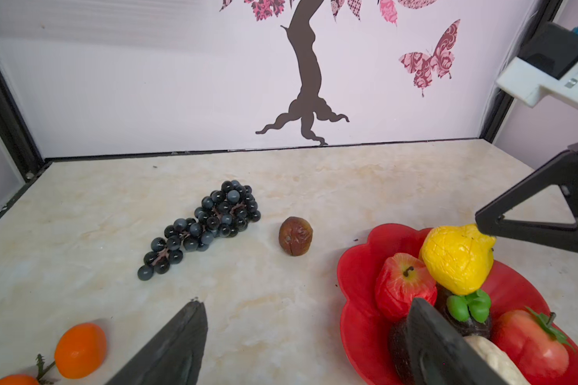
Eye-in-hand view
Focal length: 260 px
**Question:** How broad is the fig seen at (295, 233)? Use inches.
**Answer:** 2 inches

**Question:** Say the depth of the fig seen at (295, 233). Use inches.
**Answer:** 14 inches

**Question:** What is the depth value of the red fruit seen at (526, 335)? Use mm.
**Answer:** 259 millimetres

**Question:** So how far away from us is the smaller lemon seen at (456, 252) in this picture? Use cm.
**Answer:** 23 centimetres

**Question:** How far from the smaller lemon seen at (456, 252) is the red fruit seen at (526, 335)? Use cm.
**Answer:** 12 centimetres

